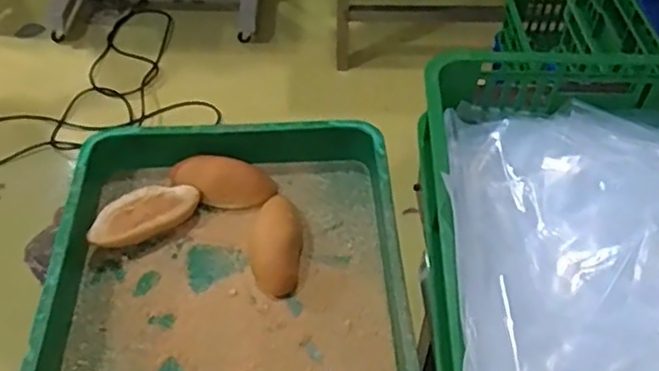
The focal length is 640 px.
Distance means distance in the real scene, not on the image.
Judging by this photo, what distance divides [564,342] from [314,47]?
6.385 ft

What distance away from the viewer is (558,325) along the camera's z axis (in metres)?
0.571

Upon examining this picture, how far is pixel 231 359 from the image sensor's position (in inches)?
29.73

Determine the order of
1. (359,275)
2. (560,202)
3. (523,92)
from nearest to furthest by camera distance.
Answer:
1. (560,202)
2. (523,92)
3. (359,275)

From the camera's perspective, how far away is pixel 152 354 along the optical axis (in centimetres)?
76.0

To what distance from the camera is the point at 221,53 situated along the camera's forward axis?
7.789ft

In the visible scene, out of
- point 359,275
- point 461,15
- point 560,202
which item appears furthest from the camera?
point 461,15

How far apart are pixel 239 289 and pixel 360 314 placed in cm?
16.0

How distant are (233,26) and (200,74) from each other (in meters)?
0.260

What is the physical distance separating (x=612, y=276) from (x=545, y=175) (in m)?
0.131

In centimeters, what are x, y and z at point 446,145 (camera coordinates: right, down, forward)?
(11.5, -3.9, 62.1)

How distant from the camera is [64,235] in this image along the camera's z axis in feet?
2.575

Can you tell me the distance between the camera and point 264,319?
2.605 feet

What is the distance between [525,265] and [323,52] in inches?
71.96

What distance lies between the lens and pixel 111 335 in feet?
2.543

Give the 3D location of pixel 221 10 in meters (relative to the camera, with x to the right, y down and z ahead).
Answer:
(-0.421, -0.682, 2.483)

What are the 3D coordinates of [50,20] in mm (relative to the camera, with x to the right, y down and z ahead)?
(-1045, -617, 2384)

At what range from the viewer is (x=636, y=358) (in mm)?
556

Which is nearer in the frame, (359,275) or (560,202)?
(560,202)

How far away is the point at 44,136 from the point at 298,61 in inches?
35.66

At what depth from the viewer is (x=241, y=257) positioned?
33.62 inches

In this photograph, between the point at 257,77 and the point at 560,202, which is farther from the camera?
the point at 257,77

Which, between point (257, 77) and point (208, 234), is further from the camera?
point (257, 77)
